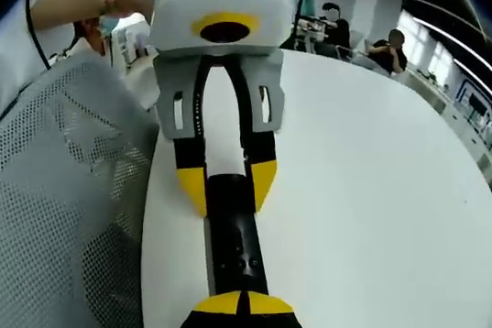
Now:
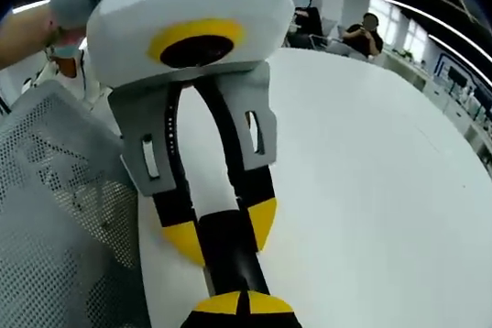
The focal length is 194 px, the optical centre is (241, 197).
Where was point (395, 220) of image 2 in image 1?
[392, 212]
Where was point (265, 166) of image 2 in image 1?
[270, 132]
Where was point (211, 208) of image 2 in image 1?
[220, 169]
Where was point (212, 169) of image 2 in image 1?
[227, 140]
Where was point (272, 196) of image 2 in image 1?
[274, 159]
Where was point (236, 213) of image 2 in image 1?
[241, 177]
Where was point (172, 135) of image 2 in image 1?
[199, 96]
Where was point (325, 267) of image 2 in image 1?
[319, 236]
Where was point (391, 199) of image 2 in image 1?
[390, 193]
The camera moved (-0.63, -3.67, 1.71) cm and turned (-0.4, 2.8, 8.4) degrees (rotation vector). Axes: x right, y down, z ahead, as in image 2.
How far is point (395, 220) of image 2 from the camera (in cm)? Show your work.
Same point in image 1: (392, 212)
Lens distortion: too large to triangulate
Depth ≈ 17.4 cm
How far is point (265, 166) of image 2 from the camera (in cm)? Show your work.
Same point in image 1: (270, 132)
Lens distortion: too large to triangulate
Depth ≈ 12.4 cm
